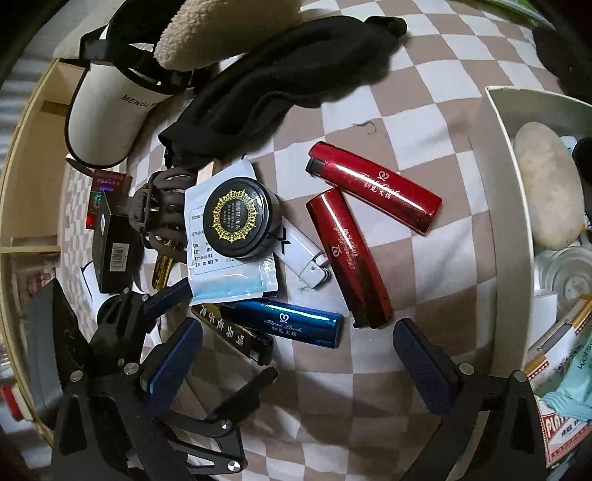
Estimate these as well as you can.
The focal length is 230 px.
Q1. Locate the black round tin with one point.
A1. <236, 221>

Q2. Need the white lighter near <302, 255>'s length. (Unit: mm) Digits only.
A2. 37

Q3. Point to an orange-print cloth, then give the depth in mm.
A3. not in frame

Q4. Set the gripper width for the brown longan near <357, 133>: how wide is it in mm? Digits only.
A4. not in view

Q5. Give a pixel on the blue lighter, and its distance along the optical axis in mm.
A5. <285, 323>, 134 mm

